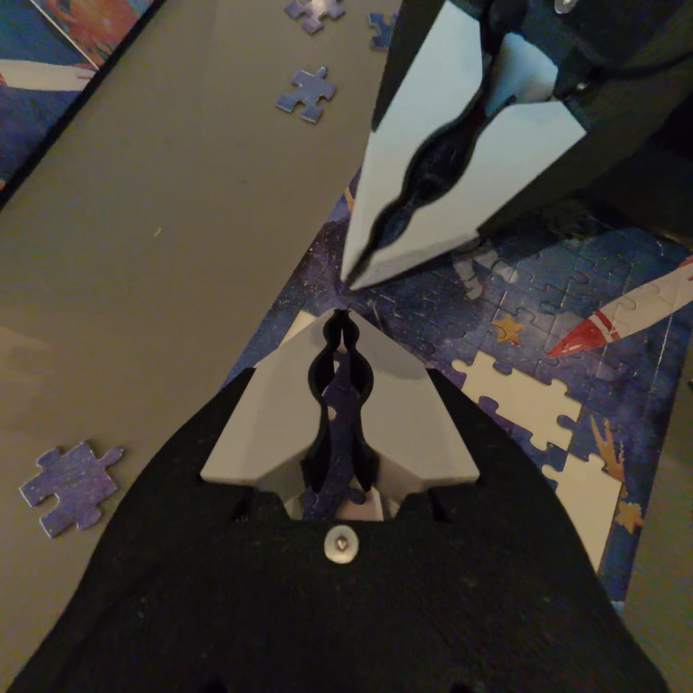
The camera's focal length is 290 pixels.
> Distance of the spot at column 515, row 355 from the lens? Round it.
16 centimeters
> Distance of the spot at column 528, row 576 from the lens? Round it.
5 centimeters
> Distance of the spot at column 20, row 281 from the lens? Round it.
14 centimeters
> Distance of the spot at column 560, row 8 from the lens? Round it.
8 centimeters
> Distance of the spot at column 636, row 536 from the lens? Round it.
14 centimeters
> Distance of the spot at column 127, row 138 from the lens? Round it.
17 centimeters
